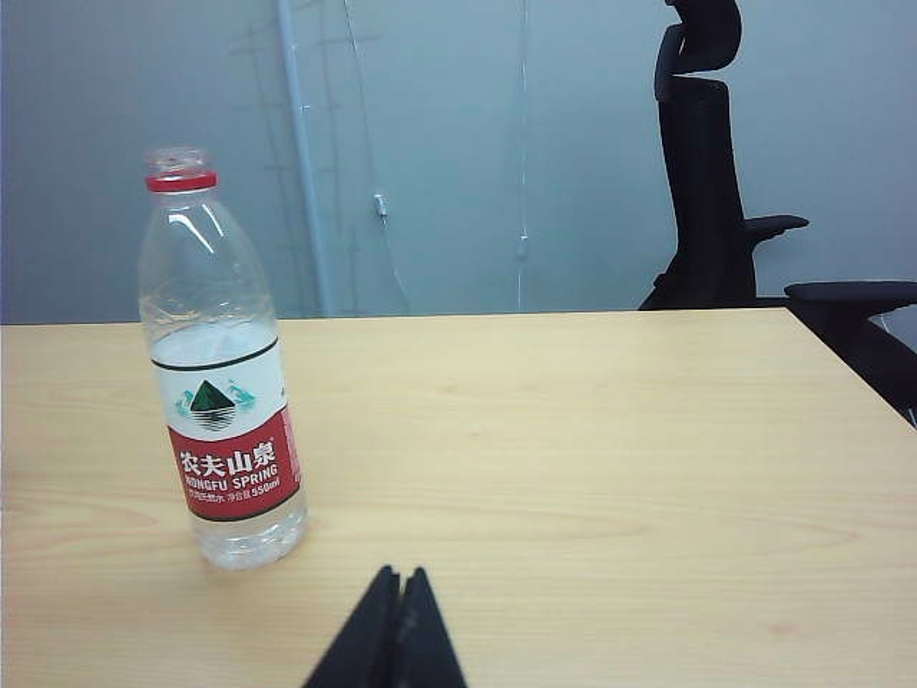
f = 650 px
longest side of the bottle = 22 cm
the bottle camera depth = 32 cm
